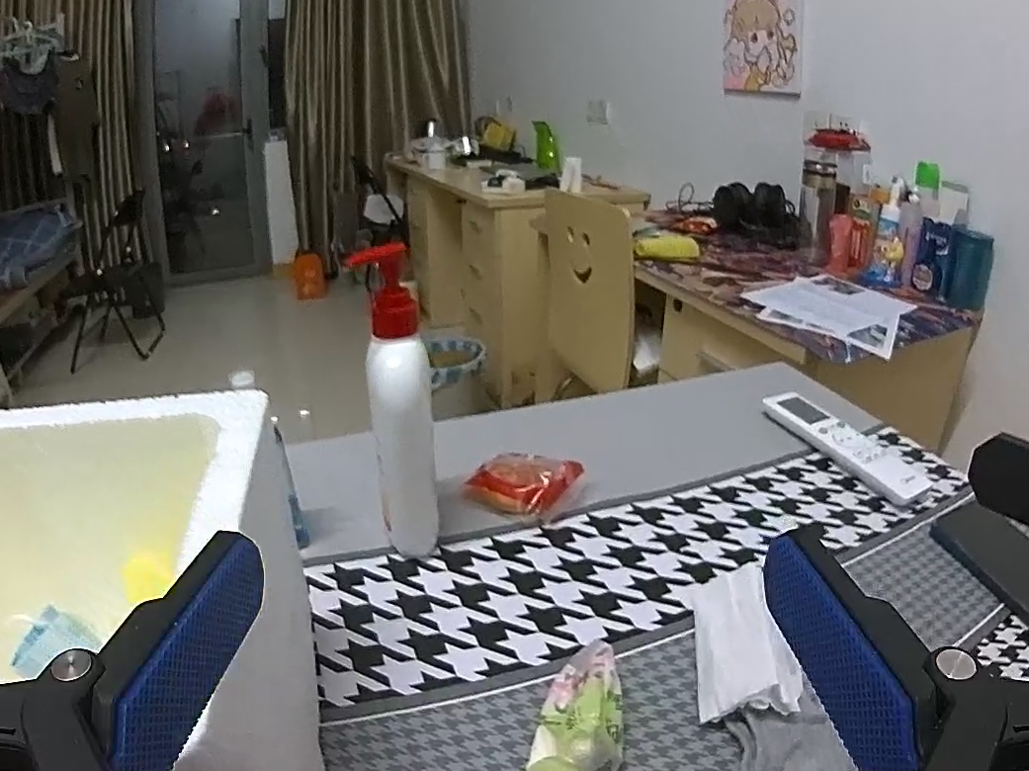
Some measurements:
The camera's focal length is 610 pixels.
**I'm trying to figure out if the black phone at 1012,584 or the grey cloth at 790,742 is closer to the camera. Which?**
the grey cloth

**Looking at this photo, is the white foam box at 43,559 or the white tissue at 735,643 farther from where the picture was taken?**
the white tissue

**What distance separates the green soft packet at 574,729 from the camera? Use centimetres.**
22.4 centimetres

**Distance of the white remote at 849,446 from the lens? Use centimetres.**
47.4 centimetres

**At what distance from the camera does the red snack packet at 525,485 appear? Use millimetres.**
428 millimetres

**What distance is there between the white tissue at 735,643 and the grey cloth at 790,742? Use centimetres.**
6.4 centimetres

